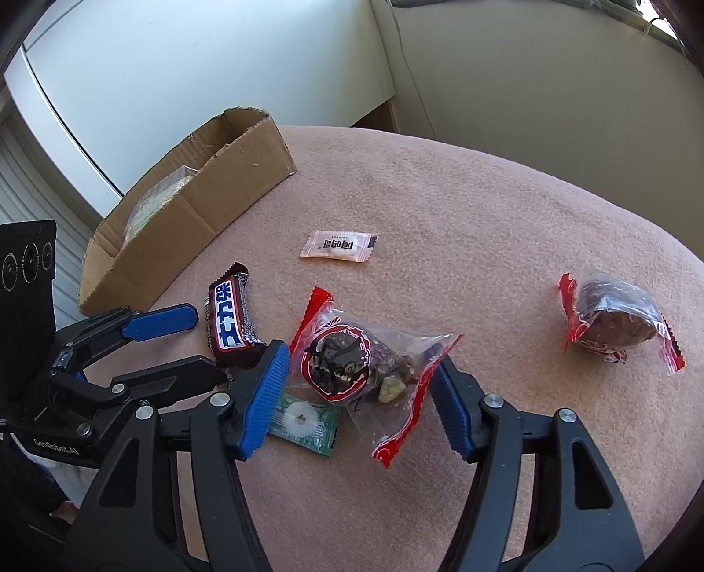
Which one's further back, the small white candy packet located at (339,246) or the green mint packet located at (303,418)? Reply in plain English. Between the small white candy packet located at (339,246) and the green mint packet located at (303,418), the greater distance from the camera belongs to the small white candy packet.
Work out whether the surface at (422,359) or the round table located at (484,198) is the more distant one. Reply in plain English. As for the surface at (422,359) and the round table located at (484,198), the farther away is the round table located at (484,198).
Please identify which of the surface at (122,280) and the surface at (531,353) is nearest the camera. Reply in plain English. Out of the surface at (122,280) and the surface at (531,353), closest to the camera is the surface at (531,353).
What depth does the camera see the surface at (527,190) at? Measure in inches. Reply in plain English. The surface at (527,190) is at a depth of 6.1 in.
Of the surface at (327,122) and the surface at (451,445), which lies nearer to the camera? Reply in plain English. Weighing the surface at (327,122) against the surface at (451,445) for camera distance, the nearer is the surface at (451,445).
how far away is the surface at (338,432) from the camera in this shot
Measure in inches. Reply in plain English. The surface at (338,432) appears at a camera distance of 4.5 in.
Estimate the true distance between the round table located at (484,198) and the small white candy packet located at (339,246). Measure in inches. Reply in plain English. distance from the round table located at (484,198) to the small white candy packet located at (339,246) is roughly 4.0 in
